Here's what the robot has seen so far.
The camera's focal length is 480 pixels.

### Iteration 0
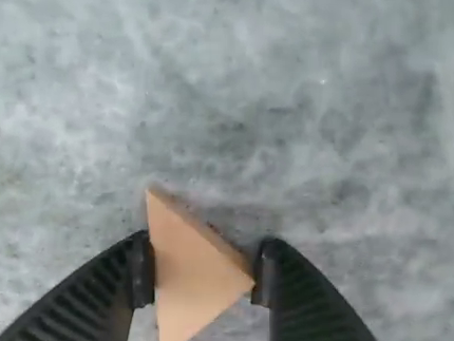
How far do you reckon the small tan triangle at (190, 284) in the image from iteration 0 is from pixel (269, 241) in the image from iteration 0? 0.9 inches

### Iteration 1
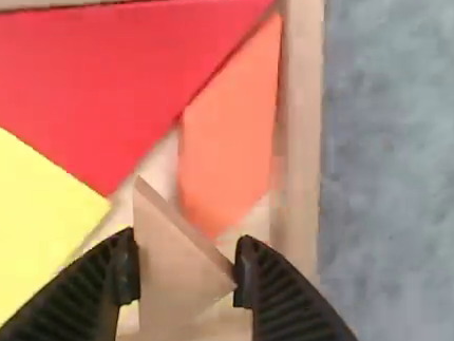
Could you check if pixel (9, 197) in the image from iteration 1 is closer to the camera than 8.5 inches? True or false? true
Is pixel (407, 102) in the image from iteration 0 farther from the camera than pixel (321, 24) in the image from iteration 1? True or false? false
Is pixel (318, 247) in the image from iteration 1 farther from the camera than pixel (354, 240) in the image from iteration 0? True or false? true
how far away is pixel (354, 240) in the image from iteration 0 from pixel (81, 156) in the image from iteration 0 2.8 inches
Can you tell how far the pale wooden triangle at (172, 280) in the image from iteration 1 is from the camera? 4.7 inches
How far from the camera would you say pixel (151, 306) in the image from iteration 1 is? 4.9 inches
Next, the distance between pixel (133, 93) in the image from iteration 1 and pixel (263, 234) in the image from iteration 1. 2.6 inches
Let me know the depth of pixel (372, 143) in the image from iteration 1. 6.7 inches
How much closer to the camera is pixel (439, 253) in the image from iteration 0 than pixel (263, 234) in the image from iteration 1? 1.4 inches
